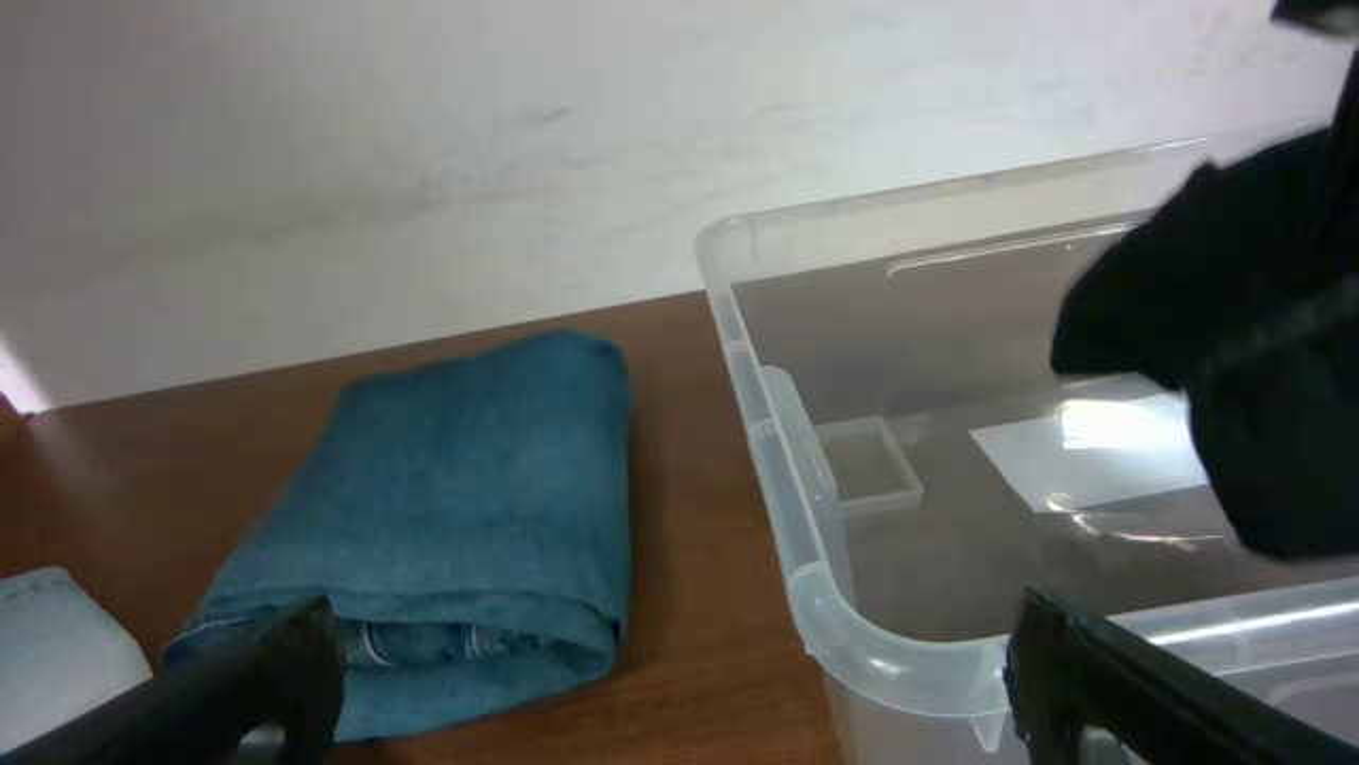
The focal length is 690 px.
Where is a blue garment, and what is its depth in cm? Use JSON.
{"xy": [446, 521], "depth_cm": 31.7}
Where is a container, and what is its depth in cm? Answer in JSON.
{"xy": [969, 477], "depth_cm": 35.7}
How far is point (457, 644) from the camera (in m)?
0.287
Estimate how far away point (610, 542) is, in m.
0.314
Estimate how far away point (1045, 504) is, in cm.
33.0
